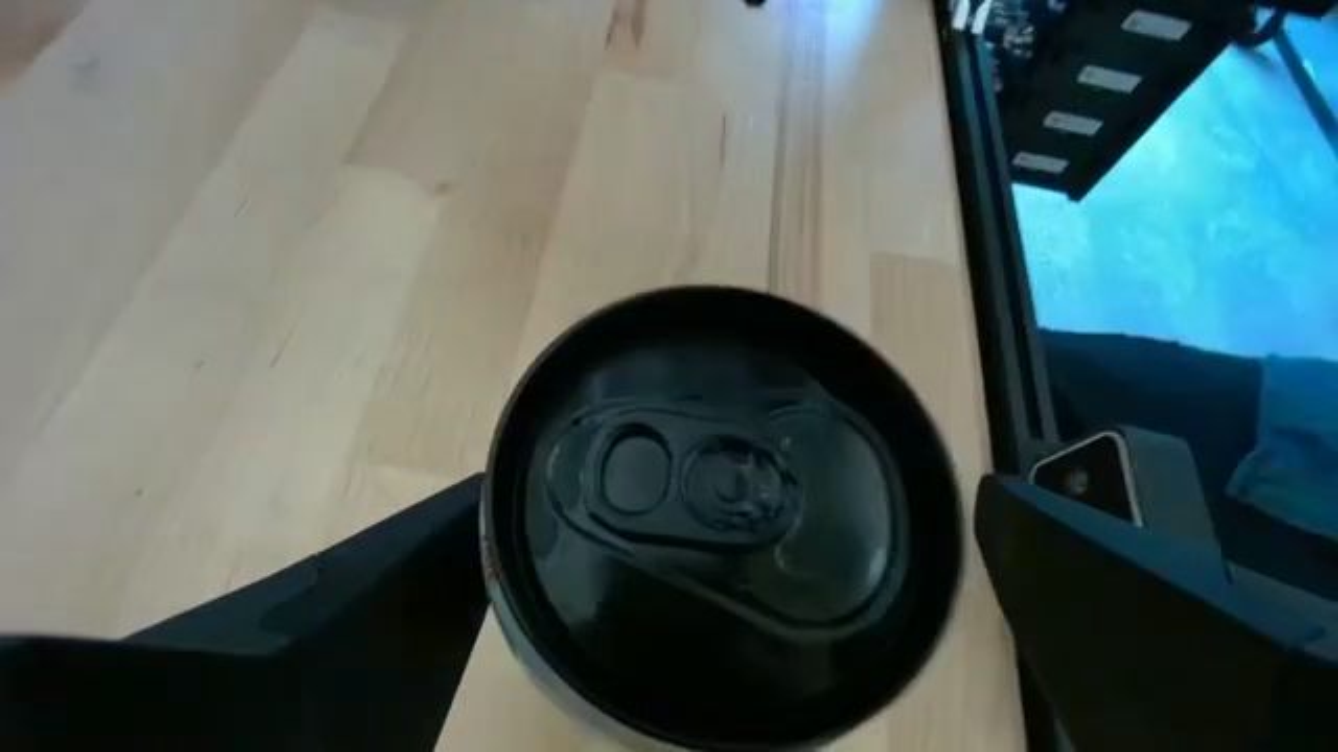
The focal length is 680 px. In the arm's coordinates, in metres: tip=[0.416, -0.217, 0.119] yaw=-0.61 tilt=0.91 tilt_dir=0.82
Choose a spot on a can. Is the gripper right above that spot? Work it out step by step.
Can: pixel (720, 546)
Going straight down, the gripper lands at: (737, 501)
Offset right in the image ≈ -0.010 m
Offset up in the image ≈ -0.018 m
Image right, in the arm's axes = (cos(yaw), sin(yaw)) = (cos(-0.61), sin(-0.61)) = (0.820, -0.573)
Image up, in the arm's axes = (-sin(yaw), cos(yaw)) = (0.573, 0.820)
Move = offset right · image right + offset up · image up = -0.010 · (0.820, -0.573) + (-0.018) · (0.573, 0.820) = (-0.019, -0.009) m
New position = tip + move = (0.416, -0.217) + (-0.019, -0.009) = (0.397, -0.226) m
Length of the move = √((-0.019)² + (-0.009)²) = 0.021 m
Lined up (within 0.02 m)? 0.021 ≥ 0.02, so no
